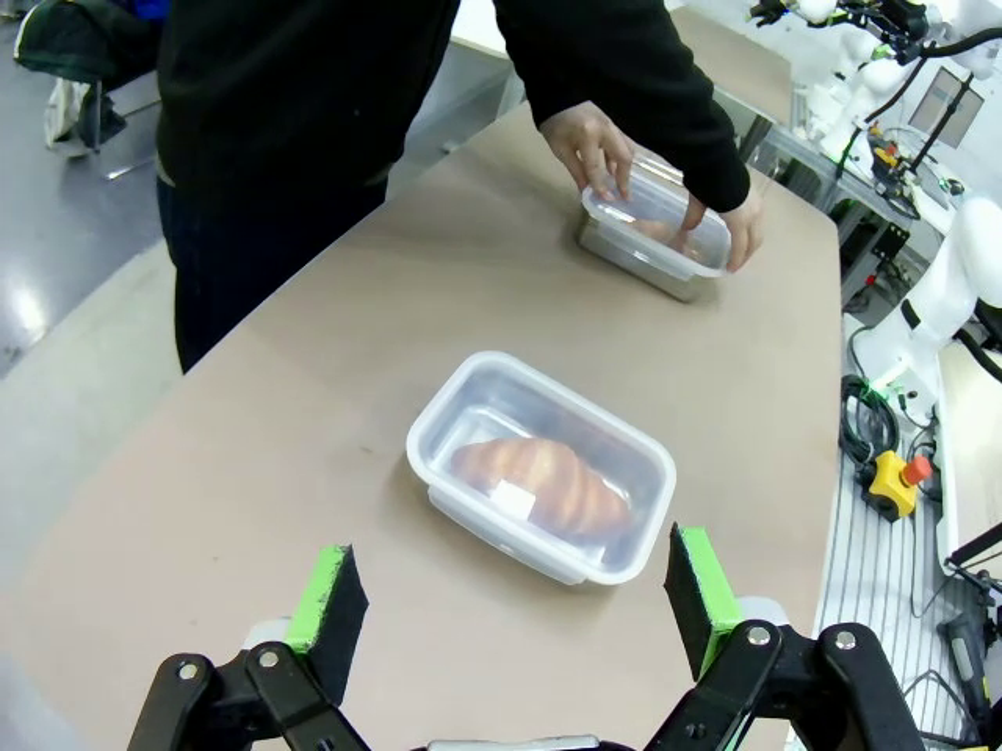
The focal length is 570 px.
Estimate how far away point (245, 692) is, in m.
0.095
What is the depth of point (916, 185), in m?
1.685
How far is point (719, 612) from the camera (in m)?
0.111
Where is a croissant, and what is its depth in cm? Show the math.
Pixel: (575, 507)
Endpoints: (480, 442), (623, 529)
Apparent size = sqrt((623 - 480)**2 + (529 - 442)**2) = 167 px
Actual size ~ 13.6 cm
Distance from the camera = focal length * actual size / apparent size = 570 * 13.6 / 167 = 46.4 cm
